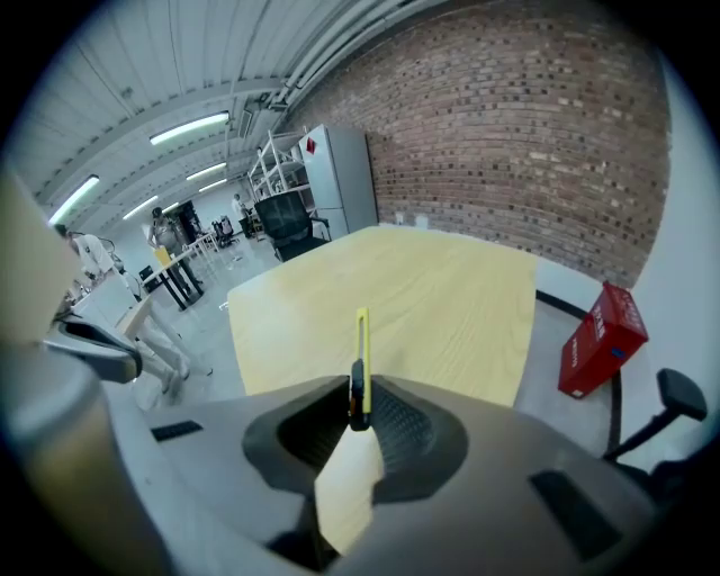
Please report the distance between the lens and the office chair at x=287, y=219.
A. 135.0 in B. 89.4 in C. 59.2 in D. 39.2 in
C. 59.2 in
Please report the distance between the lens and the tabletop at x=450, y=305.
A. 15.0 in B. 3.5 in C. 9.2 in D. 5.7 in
C. 9.2 in
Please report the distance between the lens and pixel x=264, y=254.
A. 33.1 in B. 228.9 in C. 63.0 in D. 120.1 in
D. 120.1 in
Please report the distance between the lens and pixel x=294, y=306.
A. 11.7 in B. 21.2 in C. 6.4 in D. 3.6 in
A. 11.7 in
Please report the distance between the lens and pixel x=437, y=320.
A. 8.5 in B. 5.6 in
A. 8.5 in
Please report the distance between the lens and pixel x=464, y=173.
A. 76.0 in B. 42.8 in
B. 42.8 in
